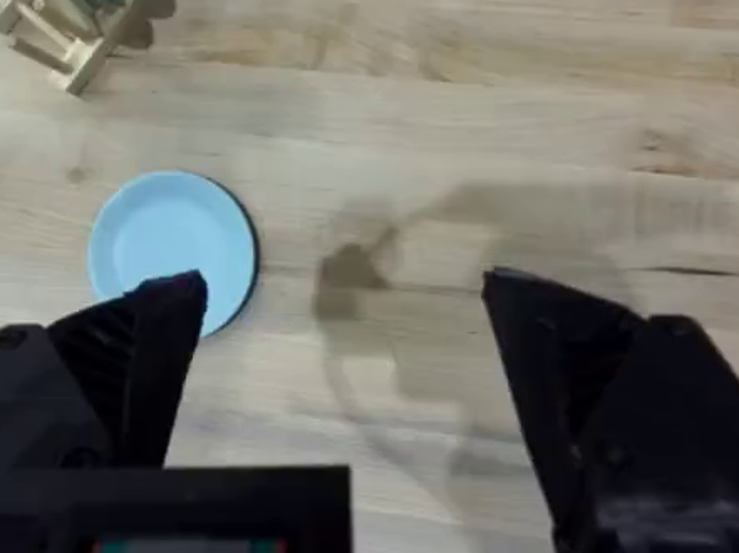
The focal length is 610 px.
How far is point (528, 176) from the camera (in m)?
0.388
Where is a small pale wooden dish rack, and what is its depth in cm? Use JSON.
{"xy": [15, 2], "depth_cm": 41.2}
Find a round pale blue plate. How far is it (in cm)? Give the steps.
Location: (171, 228)
Edges: (98, 218), (257, 276)
Size in the image = sqrt((257 - 98)**2 + (276 - 218)**2) = 169 px
Actual size ~ 11.6 cm
Distance from the camera = focal length * actual size / size in the image = 610 * 11.6 / 169 = 41.9 cm
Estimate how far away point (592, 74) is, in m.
0.383
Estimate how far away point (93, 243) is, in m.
0.414
